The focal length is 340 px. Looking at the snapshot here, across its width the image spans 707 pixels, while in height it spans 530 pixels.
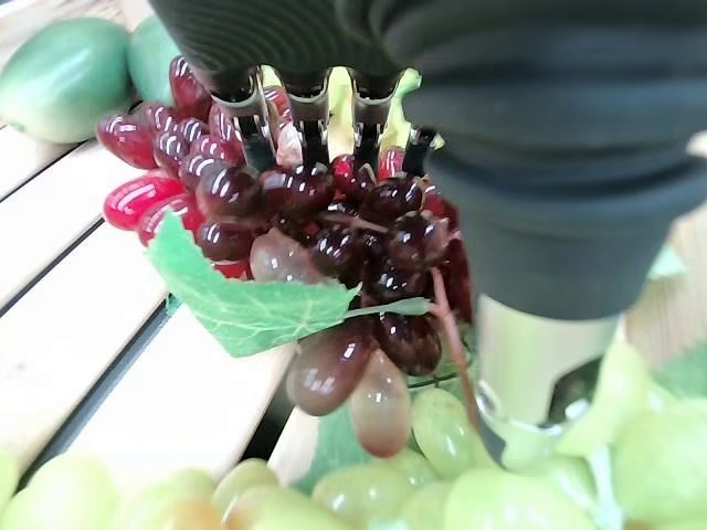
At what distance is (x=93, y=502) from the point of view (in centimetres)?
8.6

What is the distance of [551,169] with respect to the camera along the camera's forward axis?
0.137ft

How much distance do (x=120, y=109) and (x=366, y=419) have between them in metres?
0.23

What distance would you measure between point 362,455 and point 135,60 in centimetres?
23.3

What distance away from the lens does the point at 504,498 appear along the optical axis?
6.8 cm

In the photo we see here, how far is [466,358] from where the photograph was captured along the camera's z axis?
0.329 feet

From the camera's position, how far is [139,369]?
0.13m

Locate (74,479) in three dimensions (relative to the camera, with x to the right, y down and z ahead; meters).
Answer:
(-0.073, 0.050, 0.088)

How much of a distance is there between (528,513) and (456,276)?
0.06m

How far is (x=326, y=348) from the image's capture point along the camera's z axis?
0.305 ft

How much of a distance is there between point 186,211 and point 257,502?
104mm

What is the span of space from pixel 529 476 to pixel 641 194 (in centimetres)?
5.9

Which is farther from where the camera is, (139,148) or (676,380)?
(139,148)

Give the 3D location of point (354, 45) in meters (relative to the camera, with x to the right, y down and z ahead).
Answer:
(-0.001, -0.043, 0.062)

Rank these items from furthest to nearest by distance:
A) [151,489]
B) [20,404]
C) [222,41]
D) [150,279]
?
[150,279], [20,404], [151,489], [222,41]

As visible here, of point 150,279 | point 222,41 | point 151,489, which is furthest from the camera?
point 150,279

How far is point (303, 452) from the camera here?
4.26 inches

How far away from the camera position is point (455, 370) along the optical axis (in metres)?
0.10

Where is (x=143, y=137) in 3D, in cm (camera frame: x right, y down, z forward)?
(-9.8, -6.6, 15.6)

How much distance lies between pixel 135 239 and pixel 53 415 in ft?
0.27

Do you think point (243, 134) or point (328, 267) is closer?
point (328, 267)

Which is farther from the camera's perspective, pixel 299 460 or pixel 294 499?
pixel 299 460

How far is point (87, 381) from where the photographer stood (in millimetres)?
126
